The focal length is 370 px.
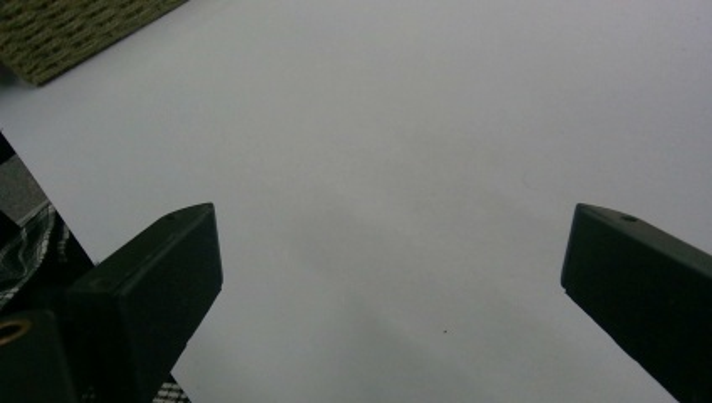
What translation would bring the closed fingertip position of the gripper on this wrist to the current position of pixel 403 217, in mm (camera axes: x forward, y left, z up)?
(107, -20, -3)

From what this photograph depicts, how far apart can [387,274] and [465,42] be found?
20.5cm

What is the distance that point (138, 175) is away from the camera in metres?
0.27

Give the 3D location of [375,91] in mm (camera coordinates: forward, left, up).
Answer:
(279, -15, 84)

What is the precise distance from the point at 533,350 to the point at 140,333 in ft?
0.56

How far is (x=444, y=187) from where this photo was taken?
0.742 feet

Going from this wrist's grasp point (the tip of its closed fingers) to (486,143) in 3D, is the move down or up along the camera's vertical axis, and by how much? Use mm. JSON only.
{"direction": "up", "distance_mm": 44}

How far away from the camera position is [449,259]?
0.663 ft

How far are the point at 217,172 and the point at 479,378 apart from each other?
0.21 meters

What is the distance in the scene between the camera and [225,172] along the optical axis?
258 mm

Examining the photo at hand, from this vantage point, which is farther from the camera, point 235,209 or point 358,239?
point 235,209

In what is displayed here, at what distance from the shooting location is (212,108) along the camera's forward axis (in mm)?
294

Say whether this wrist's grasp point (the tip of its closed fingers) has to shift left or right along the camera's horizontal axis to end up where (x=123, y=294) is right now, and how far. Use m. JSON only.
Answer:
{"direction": "left", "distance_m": 0.047}

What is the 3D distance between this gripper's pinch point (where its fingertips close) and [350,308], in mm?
99

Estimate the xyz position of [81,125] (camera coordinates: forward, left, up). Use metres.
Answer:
(0.306, 0.231, 0.064)

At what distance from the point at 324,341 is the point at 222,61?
262mm

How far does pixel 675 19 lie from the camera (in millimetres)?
275

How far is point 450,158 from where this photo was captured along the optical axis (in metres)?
0.24

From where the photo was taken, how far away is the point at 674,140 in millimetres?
221

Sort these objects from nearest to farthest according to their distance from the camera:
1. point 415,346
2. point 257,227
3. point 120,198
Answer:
point 415,346 < point 257,227 < point 120,198

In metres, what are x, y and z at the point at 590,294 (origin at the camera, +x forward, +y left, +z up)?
(0.086, -0.056, -0.022)

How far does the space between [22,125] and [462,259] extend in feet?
1.24

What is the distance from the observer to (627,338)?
7.7 centimetres

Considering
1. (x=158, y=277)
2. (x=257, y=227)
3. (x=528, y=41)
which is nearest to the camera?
(x=158, y=277)

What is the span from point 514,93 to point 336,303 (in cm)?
19.0

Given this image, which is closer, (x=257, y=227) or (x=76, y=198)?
(x=257, y=227)

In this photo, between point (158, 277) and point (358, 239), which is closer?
point (158, 277)
